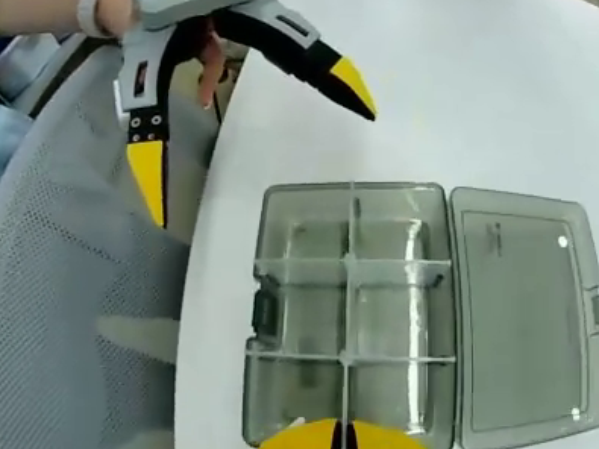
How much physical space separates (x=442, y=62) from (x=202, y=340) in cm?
36.2

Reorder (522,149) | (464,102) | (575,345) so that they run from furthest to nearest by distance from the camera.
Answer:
(464,102), (522,149), (575,345)

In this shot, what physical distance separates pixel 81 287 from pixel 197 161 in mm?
161

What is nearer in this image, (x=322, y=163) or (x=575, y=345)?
(x=575, y=345)

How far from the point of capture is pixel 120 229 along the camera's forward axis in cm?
26.1

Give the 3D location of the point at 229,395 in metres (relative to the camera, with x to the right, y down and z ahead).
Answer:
(-0.053, 0.118, 0.201)

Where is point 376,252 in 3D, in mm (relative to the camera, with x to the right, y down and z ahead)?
(54, 19, 221)

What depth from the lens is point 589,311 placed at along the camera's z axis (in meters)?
0.143

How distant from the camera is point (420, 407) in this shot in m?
0.168

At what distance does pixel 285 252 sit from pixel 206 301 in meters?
0.072

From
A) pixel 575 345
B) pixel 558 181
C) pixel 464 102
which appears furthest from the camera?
pixel 464 102

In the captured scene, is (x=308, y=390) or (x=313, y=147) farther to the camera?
(x=313, y=147)

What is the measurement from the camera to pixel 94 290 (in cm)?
23.6

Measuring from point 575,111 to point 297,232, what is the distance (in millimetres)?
333

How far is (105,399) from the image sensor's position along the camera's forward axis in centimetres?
20.8

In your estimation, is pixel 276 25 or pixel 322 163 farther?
pixel 322 163

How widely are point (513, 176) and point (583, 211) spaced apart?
0.230 feet

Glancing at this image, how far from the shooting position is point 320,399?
18.5cm

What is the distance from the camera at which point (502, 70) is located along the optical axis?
286 millimetres

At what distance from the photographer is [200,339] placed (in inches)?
8.83

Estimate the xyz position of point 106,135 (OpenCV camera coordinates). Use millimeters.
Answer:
(-170, -84, 239)

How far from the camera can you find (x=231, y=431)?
18.9 cm

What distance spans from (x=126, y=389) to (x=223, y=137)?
25.3cm
